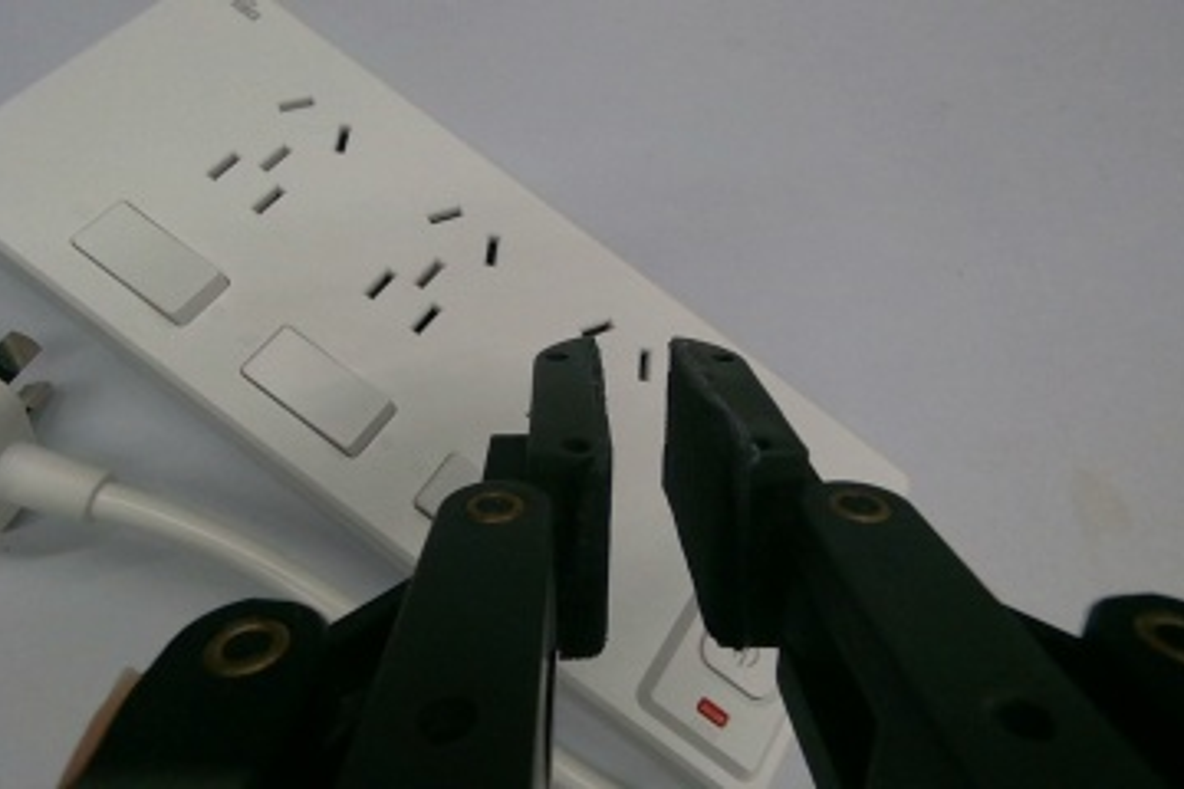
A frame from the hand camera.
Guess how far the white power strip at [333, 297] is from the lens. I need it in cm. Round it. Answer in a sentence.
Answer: The white power strip at [333, 297] lies at roughly 15 cm from the camera.
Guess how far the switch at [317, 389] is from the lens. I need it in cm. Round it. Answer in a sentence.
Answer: The switch at [317, 389] lies at roughly 15 cm from the camera.
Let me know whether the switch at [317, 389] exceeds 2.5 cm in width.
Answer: nope
